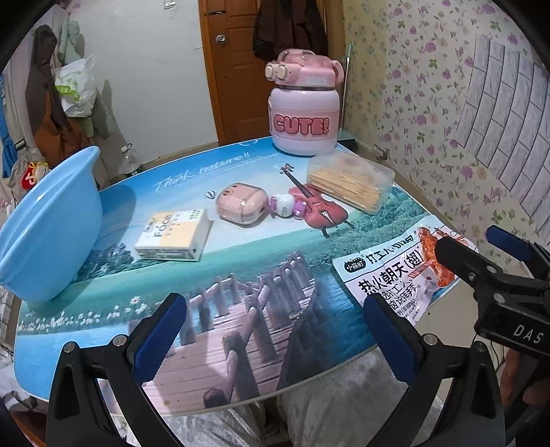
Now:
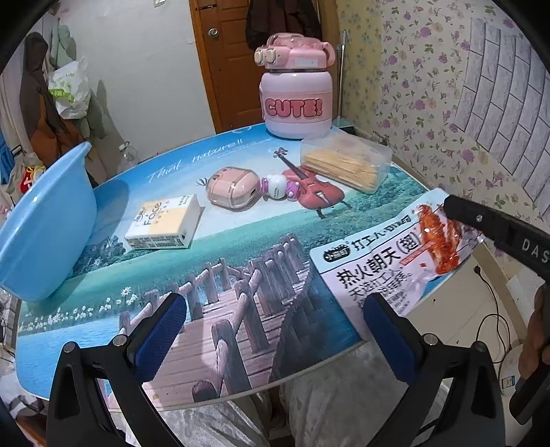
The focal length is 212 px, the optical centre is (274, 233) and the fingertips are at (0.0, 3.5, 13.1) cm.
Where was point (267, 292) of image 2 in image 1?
[275, 307]
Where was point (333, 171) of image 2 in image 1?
[338, 191]
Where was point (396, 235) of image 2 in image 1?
[403, 252]
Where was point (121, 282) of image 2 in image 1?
[130, 290]
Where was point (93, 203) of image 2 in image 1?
[99, 207]
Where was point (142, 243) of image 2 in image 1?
[152, 253]
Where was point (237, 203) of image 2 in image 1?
[246, 219]
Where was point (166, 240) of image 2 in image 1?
[177, 253]
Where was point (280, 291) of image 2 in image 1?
[287, 306]
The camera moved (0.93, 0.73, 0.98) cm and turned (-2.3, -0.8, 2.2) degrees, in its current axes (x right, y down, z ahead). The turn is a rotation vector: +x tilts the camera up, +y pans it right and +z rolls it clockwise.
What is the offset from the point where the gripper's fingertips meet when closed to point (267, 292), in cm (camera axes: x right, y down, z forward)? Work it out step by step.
Same point in image 1: (275, 307)
Lens distortion: small
With the camera's turn undone = (275, 307) rotated by (2.3, 0.8, -2.2) degrees = (281, 297)
Disparity in x = 281 − 267 = 14 px
Pixels from centre = 281 − 274 = 7 px
Depth = (focal length × move right − pixels from centre × move ahead) ÷ disparity = (212 × 0.93 − 7 × 0.98) ÷ 14 = (197.16 − 6.86) ÷ 14 = 190.3 ÷ 14 = 13.6 cm
Right of the camera = (x − centre x) × depth ÷ focal length = (267 − 274) × 13.6 ÷ 212 = -0.4 cm
Down from the camera = (y − centre y) × depth ÷ focal length = (292 − 233) × 13.6 ÷ 212 = 3.8 cm
From the fingertips = (right, down, depth) − fingertips = (-0.4, 3.8, 13.6) − (0.0, 3.5, 13.1) = (-0.4, 0.3, 0.5) cm
Is that point where the fingertips would close? yes
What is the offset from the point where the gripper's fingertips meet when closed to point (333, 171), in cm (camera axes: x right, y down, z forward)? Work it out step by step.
Same point in image 1: (338, 191)
Lens distortion: small
With the camera's turn undone = (338, 191) rotated by (2.3, 0.8, -2.2) degrees = (340, 179)
Disparity in y = 179 − 171 = 8 px, too small to triangulate
Depth by eye ≈ 20.6 cm
Right of the camera ≈ 6.1 cm
Down from the camera ≈ -6.3 cm
From the fingertips = (right, down, depth) − fingertips = (6.1, -6.3, 20.6) − (0.0, 3.5, 13.1) = (6.1, -9.8, 7.5) cm
Is that point where the fingertips would close? no
